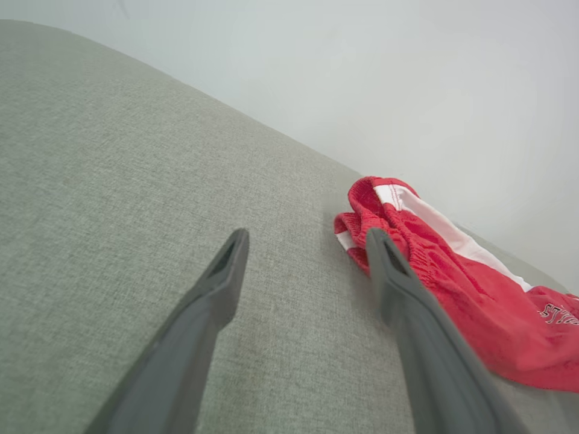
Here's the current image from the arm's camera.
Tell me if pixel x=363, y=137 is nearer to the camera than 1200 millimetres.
Yep.
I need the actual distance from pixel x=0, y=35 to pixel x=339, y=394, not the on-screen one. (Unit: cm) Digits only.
40.7
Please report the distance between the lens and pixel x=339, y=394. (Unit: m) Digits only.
0.155
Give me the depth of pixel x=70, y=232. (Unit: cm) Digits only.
15.0
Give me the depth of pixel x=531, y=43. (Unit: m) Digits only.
0.448
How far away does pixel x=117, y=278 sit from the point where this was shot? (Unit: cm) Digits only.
14.5
